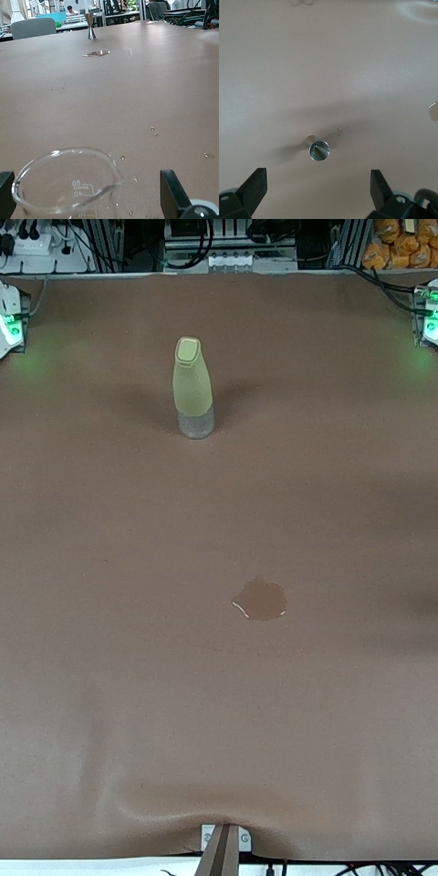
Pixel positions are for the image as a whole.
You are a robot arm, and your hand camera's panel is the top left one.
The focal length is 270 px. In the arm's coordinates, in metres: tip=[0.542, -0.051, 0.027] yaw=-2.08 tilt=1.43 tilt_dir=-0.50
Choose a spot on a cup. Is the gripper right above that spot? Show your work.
Cup: at (70, 201)
Where the gripper would land: (93, 207)
Error right in the picture ≈ -0.015 m
Error up in the picture ≈ 0.004 m
Picture right, in the arm's axes = (cos(yaw), sin(yaw)) = (cos(-2.08), sin(-2.08)) = (-0.487, -0.873)
Picture up, in the arm's axes = (-sin(yaw), cos(yaw)) = (0.873, -0.487)
Move = error right * picture right + error up * picture up = -0.015 * (-0.487, -0.873) + 0.004 * (0.873, -0.487) = (0.011, 0.011) m
Target = tip + move = (0.542, -0.051) + (0.011, 0.011) = (0.553, -0.040) m
Length of the move = sqrt(0.011^2 + 0.011^2) = 0.016 m
Lined up (within 0.02 m)? 0.016 < 0.02, so yes
